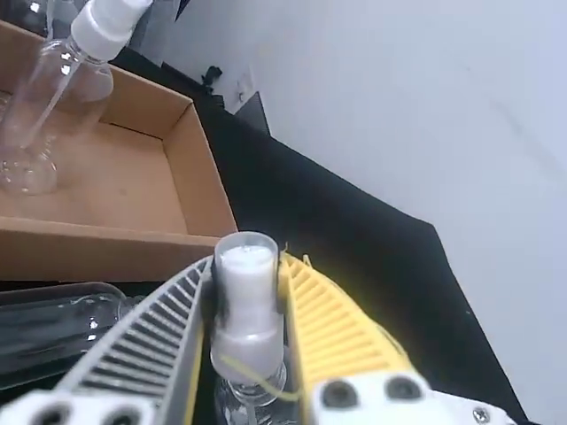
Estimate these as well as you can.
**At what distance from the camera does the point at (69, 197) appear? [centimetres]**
Looks like 27.9 cm.

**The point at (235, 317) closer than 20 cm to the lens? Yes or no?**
yes

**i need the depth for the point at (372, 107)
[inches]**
42.3 in or so.

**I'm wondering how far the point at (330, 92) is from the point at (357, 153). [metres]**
About 0.244 m, straight-line.

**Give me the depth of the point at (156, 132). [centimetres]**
Depth: 36.7 cm.

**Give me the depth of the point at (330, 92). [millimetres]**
The camera is 1214 mm from the point at (330, 92).

